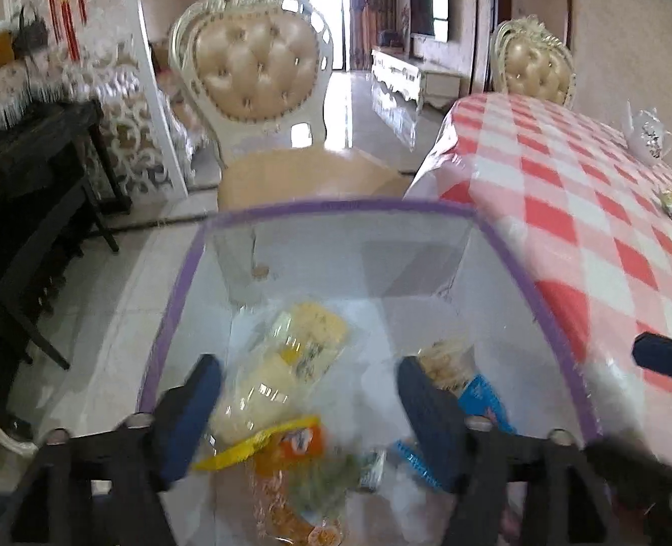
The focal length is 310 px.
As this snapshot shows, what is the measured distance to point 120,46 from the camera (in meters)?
0.932

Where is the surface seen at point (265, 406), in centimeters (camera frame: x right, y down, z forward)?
(-4.3, 8.4, 18.0)

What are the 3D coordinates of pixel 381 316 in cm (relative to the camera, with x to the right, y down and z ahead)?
(4.5, 4.2, 30.3)

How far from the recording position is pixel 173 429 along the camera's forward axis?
65mm

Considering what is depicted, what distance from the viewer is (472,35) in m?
1.999

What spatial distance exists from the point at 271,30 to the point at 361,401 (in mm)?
985

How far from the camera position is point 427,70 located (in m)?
2.363

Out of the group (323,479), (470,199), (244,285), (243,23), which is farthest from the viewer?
(243,23)

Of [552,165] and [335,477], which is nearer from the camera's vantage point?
[335,477]

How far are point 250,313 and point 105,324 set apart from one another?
3.636 feet

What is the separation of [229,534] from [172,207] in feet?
5.642

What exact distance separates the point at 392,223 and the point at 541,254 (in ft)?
0.421

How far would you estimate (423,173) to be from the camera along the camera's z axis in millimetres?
340

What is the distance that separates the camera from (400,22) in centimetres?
330.6

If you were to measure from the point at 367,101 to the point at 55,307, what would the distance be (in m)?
3.354

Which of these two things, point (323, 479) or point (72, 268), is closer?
point (323, 479)

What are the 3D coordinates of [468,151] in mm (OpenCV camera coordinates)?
(150, -134, 306)

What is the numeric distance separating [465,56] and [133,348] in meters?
3.337

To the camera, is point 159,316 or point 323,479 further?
point 159,316

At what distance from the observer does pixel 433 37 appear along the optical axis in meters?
2.675

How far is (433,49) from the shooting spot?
109.56 inches

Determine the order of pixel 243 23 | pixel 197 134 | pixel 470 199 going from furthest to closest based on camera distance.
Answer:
pixel 197 134
pixel 243 23
pixel 470 199

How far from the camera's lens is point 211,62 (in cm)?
67.8
